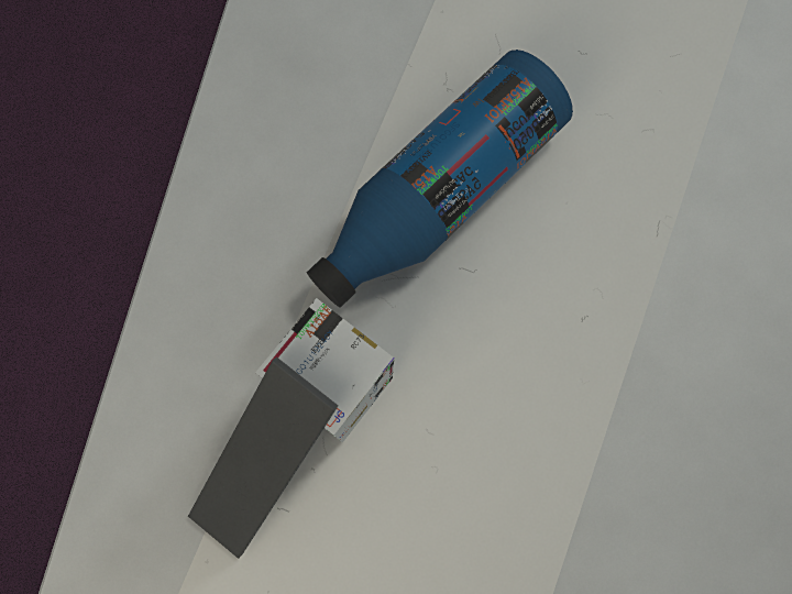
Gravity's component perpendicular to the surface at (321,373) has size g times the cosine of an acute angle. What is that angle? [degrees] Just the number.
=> 0
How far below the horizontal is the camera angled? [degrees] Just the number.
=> 77
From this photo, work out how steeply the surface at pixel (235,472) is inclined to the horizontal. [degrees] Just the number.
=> 45
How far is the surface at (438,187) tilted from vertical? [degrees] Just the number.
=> 72
